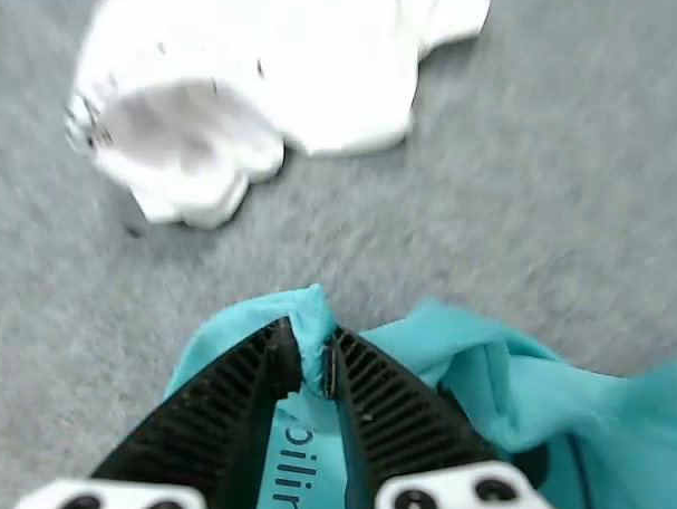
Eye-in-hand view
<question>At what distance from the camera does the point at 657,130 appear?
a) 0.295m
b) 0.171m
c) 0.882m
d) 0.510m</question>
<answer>a</answer>
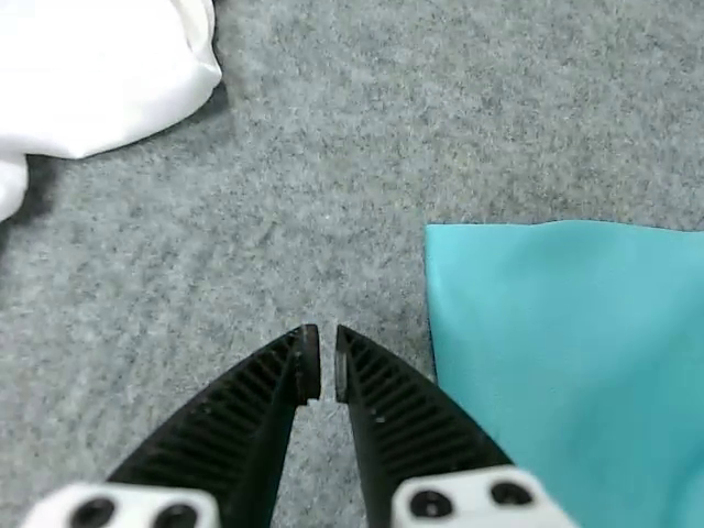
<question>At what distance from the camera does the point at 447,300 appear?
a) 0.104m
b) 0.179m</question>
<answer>b</answer>
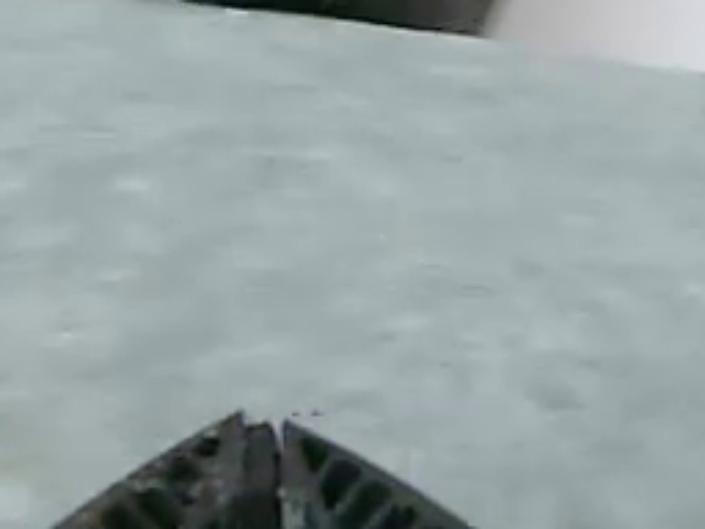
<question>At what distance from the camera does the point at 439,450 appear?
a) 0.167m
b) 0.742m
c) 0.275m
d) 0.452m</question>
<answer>c</answer>
